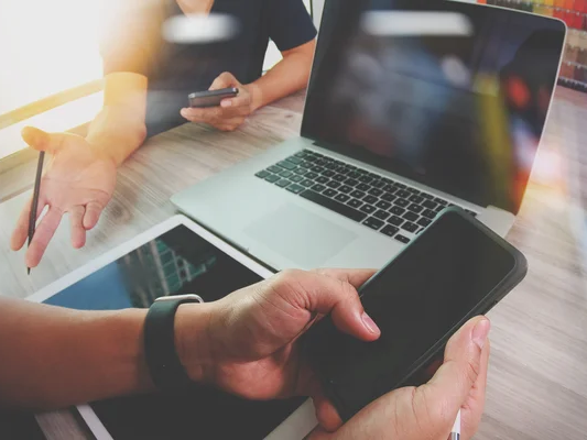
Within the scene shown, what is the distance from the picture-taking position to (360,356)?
406 millimetres

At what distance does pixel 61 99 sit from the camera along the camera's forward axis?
0.86 metres

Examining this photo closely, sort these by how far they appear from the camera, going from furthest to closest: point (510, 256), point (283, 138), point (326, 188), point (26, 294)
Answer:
point (283, 138)
point (326, 188)
point (26, 294)
point (510, 256)

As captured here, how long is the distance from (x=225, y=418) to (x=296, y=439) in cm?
7

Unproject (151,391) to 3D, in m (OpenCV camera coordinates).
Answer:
(-0.14, 0.17, 0.45)

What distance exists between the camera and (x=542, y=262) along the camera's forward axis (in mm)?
545

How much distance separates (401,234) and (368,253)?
0.17 ft

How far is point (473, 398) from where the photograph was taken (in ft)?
1.23

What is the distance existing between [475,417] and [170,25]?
1.05 meters

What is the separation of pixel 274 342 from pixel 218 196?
300 millimetres

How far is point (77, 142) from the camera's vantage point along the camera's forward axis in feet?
2.66

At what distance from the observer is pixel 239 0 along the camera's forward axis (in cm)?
112

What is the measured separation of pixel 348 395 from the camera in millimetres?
386

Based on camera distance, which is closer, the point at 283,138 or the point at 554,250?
the point at 554,250

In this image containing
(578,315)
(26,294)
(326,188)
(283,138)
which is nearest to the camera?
(578,315)

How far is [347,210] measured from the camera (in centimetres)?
62

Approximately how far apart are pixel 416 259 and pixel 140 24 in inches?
36.7

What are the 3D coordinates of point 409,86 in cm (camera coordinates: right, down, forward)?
(18, -21, 67)

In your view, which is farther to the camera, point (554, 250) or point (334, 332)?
point (554, 250)

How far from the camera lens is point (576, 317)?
0.47 m

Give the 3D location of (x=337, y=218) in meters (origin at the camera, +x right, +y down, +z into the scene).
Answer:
(0.06, 0.00, 0.62)

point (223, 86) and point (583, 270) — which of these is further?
point (223, 86)

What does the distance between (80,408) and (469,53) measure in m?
0.64
